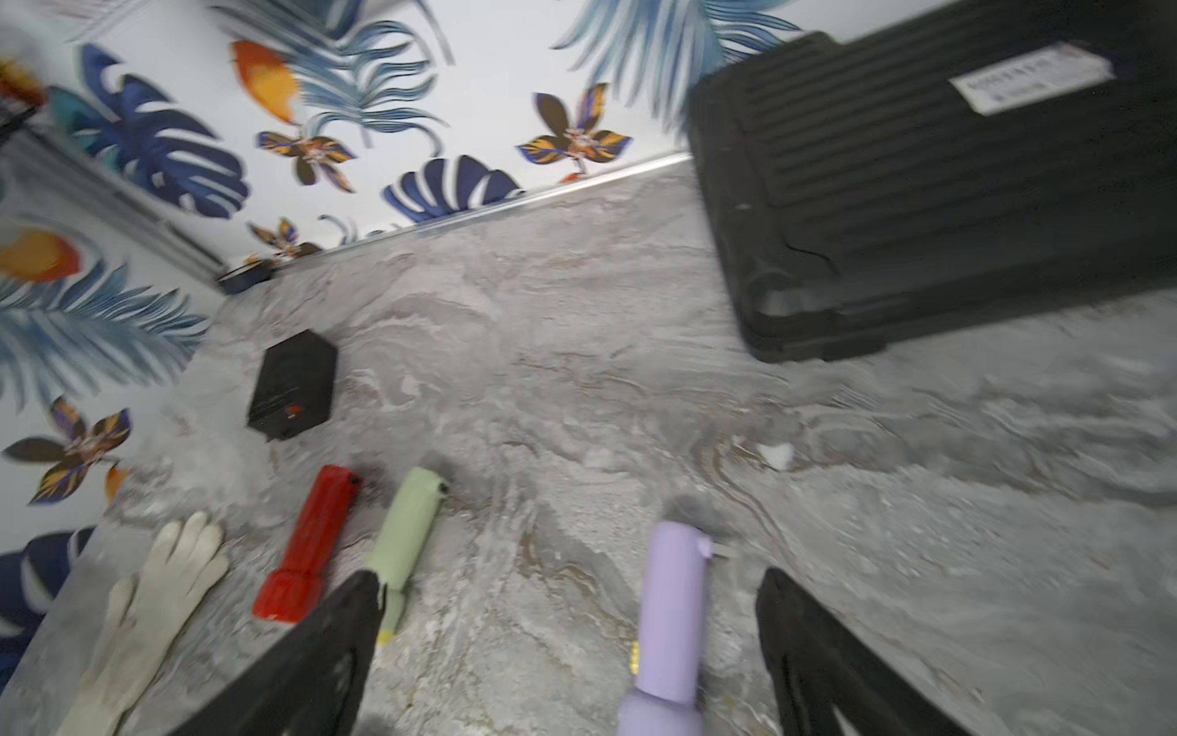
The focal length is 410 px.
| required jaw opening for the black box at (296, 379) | 8.2 cm |
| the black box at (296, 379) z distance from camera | 45.1 cm |
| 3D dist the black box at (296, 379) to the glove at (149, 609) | 26.2 cm |
